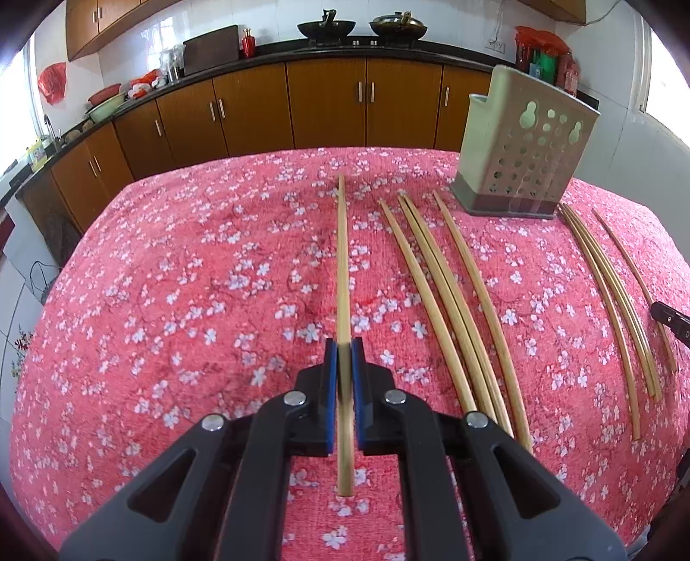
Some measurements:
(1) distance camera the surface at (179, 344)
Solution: I'd say 14.2 centimetres.
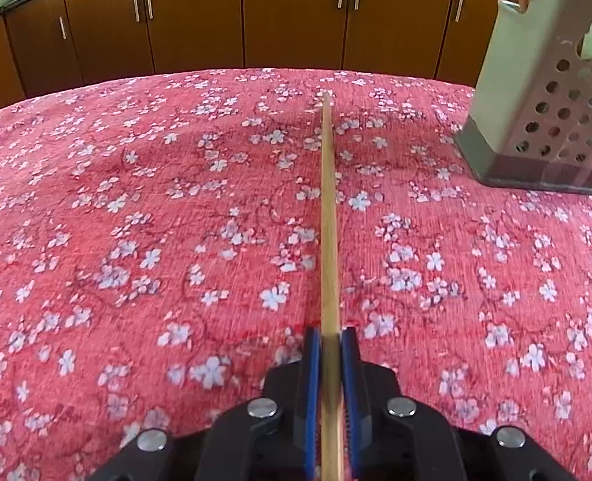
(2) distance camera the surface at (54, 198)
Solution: I'd say 17.9 centimetres.
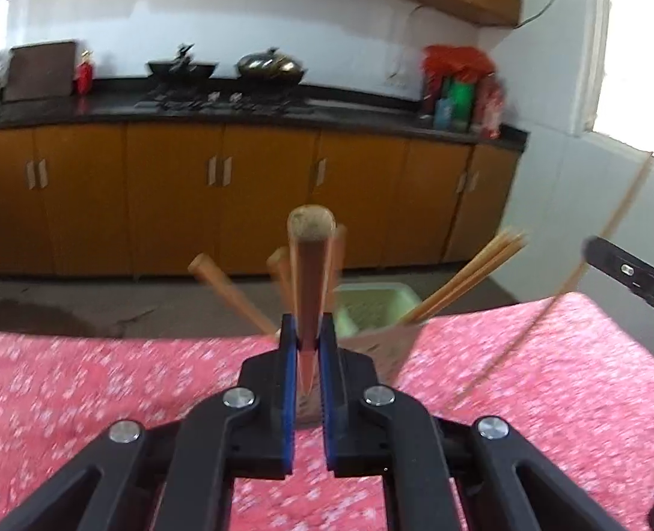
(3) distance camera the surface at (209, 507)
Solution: I'd say 4.6 centimetres.
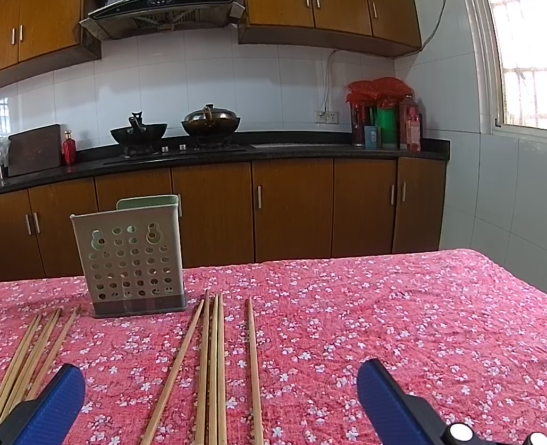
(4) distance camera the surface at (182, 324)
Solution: I'd say 36.7 centimetres.
